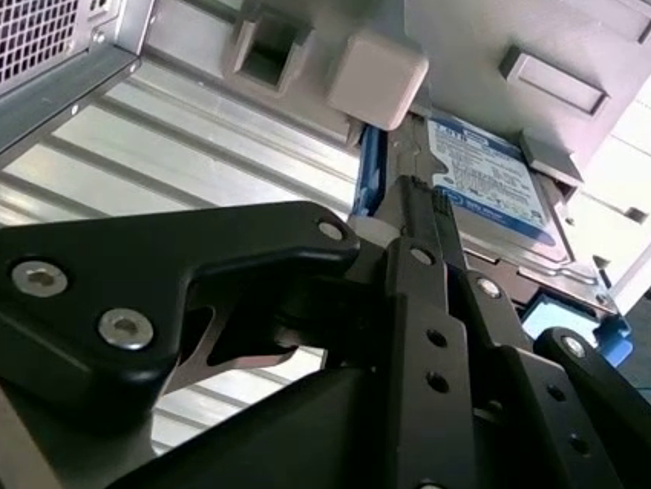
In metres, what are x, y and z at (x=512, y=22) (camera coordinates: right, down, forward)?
(0.098, -0.117, 0.313)

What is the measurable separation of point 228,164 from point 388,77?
0.660 ft

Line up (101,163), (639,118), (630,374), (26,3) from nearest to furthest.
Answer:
(26,3) < (639,118) < (101,163) < (630,374)

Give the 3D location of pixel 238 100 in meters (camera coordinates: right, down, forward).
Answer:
(-0.051, -0.084, 0.361)

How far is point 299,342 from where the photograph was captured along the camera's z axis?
112mm

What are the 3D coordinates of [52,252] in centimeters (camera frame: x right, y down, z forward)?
(-3.6, 0.1, 8.3)

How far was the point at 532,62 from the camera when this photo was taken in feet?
1.033

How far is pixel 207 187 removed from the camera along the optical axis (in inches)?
15.47

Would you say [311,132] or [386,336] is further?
[311,132]

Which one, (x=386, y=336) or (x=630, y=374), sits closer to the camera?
(x=386, y=336)

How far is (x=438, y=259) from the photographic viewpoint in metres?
0.122

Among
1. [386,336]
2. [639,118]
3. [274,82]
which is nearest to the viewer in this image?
[386,336]

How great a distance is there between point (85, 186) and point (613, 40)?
32.7cm

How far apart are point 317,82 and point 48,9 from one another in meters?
0.141

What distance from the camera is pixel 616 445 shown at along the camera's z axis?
0.321 ft

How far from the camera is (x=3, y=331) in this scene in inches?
2.84

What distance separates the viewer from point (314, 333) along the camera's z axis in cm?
11.3

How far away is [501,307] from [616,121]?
10.42 inches

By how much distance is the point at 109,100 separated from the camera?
1.213 feet

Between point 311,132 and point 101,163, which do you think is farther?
point 101,163

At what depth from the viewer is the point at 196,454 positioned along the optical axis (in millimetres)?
68

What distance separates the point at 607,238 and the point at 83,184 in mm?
340

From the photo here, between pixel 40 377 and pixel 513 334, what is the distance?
7.8cm
